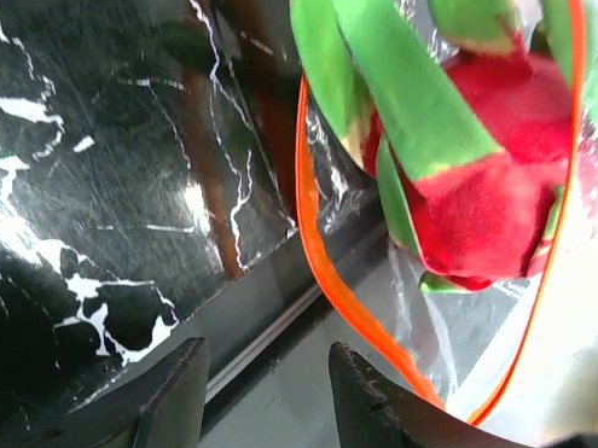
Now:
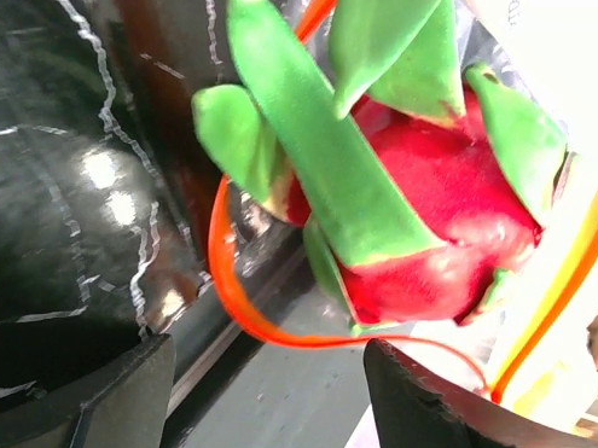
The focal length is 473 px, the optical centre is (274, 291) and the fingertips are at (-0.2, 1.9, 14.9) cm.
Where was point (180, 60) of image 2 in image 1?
[270, 38]
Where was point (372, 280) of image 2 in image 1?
[436, 204]
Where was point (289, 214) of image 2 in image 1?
[365, 161]
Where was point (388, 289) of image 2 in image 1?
[452, 214]
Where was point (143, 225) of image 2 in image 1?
[241, 167]
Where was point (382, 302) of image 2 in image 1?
[447, 235]
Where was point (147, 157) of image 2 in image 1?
[244, 114]
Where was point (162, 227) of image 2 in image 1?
[256, 174]
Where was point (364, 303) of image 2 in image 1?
[430, 241]
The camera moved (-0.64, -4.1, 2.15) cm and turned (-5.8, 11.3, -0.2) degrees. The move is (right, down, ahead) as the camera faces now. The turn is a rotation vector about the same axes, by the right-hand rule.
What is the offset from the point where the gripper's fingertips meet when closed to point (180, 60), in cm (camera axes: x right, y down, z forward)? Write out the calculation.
Same point in image 1: (270, 38)
Lens distortion: small
Without the rotation = (270, 38) rotated by (5.8, -11.3, 0.2) degrees = (173, -34)
Parallax in y = -34 − 60 = -94 px
Pixels from centre = -34 − 291 = -325 px
Depth = (focal length × move down − pixels from centre × move ahead) / parallax = (473 × (-4.1) − (-325) × 2.15) / (-94) = (-1939.3 − (-698.75)) / (-94) = -1240.55 / (-94) = 13.2 cm
Right of the camera = (x − centre x) × depth / focal length = (180 − 274) × 13.2 / 473 = -2.6 cm
Down from the camera = (y − centre y) × depth / focal length = (60 − 291) × 13.2 / 473 = -6.4 cm
From the fingertips = (right, down, depth) − fingertips = (-2.6, -6.4, 13.2) − (-0.2, 1.9, 14.9) = (-2.4, -8.3, -1.7) cm
Between the fingers? no
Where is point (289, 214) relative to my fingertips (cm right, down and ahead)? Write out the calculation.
Same point in image 1: (365, 161)
Lens distortion: small
Without the rotation = (365, 161) rotated by (5.8, -11.3, 0.2) degrees = (273, 111)
Parallax in y = 111 − 214 = -103 px
Pixels from centre = 111 − 291 = -180 px
Depth = (focal length × move down − pixels from centre × move ahead) / parallax = (473 × (-4.1) − (-180) × 2.15) / (-103) = (-1939.3 − (-387)) / (-103) = -1552.3 / (-103) = 15.1 cm
Right of the camera = (x − centre x) × depth / focal length = (289 − 274) × 15.1 / 473 = 0.5 cm
Down from the camera = (y − centre y) × depth / focal length = (214 − 291) × 15.1 / 473 = -2.5 cm
From the fingertips = (right, down, depth) − fingertips = (0.5, -2.5, 15.1) − (-0.2, 1.9, 14.9) = (0.7, -4.4, 0.2) cm
Between the fingers? no
